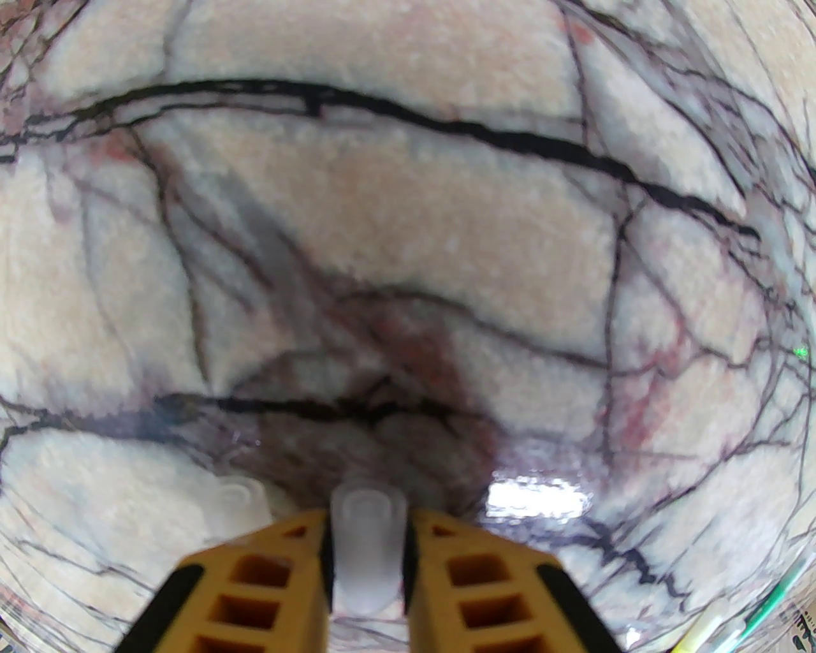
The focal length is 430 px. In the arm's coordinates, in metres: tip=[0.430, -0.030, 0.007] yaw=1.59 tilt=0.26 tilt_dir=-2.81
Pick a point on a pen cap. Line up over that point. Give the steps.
Pen cap: pixel (368, 548)
Where the gripper would land: (348, 509)
Offset right in the picture: about 0.005 m
Offset up in the picture: about 0.002 m
Picture right, in the arm's axes = (cos(yaw), sin(yaw)) = (cos(1.59), sin(1.59)) = (-0.019, 1.000)
Picture up, in the arm's axes = (-sin(yaw), cos(yaw)) = (-1.000, -0.019)
Move = offset right * picture right + offset up * picture up = 0.005 * (-0.019, 1.000) + 0.002 * (-1.000, -0.019) = (-0.002, 0.005) m
Goal = tip + move = (0.430, -0.030) + (-0.002, 0.005) = (0.428, -0.025) m
Distance to move = sqrt((-0.002)^2 + 0.005^2) = 0.005 m
Already lined up (within 0.02 m)? 0.005 < 0.02, so yes
